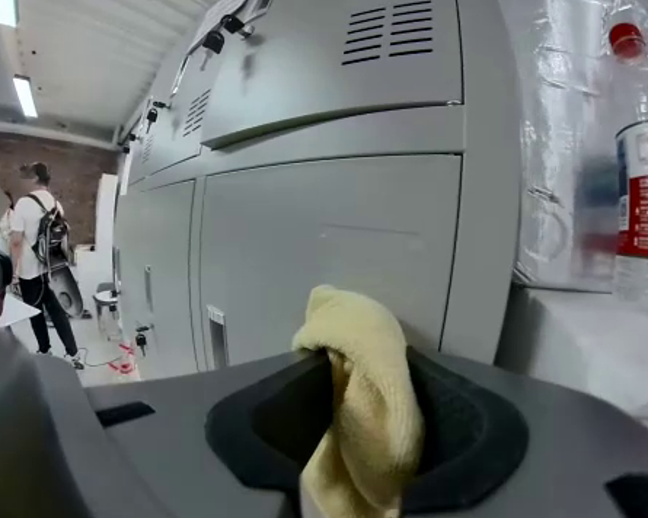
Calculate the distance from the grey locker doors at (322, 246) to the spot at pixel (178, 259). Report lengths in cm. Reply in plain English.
The distance is about 25.5 cm.

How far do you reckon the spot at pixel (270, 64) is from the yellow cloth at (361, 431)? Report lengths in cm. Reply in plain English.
Estimated: 28.2 cm.

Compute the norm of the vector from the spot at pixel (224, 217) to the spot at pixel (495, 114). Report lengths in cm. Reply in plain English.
Roughly 23.9 cm in a straight line.

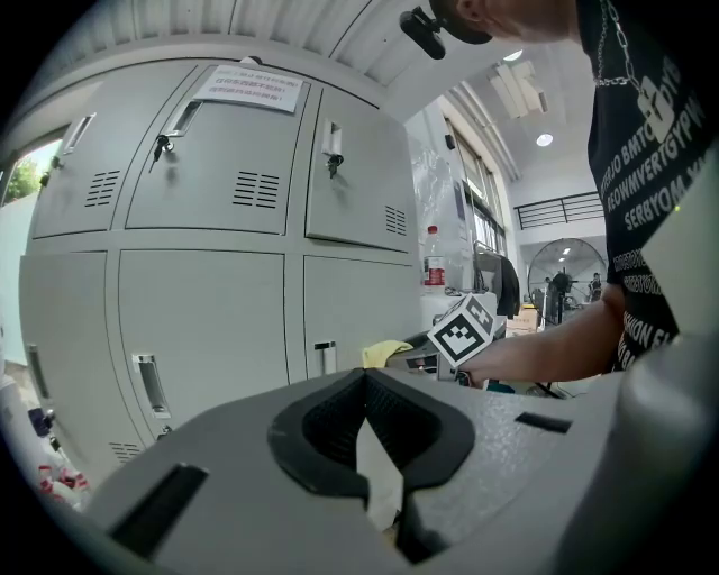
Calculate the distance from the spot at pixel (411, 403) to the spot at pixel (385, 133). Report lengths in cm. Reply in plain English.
The distance is about 57.3 cm.

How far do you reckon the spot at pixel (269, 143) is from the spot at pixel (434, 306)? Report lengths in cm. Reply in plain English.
Estimated: 51.5 cm.

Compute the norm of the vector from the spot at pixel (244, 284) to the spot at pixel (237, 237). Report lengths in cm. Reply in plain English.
Roughly 7.1 cm in a straight line.

